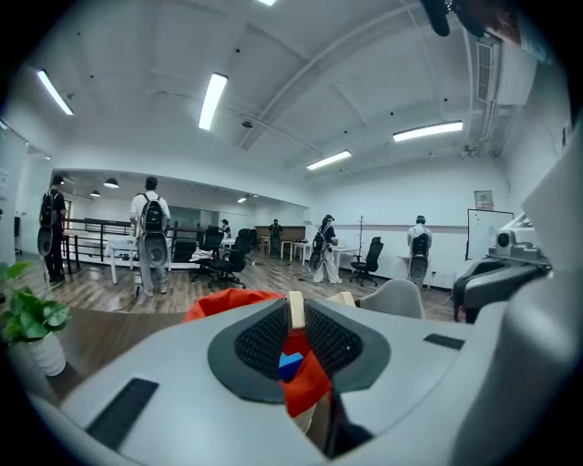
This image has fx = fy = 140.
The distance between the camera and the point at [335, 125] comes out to two hundred forty-six centimetres.
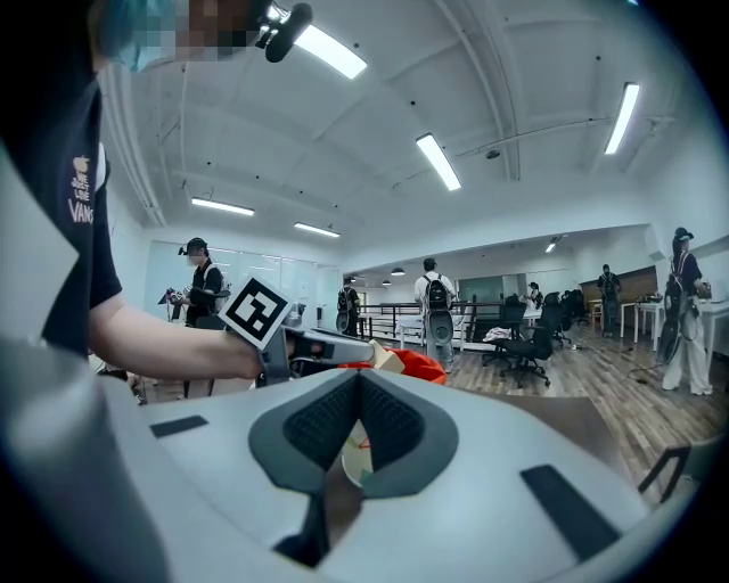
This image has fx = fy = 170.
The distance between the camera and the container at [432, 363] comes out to thirty centimetres.
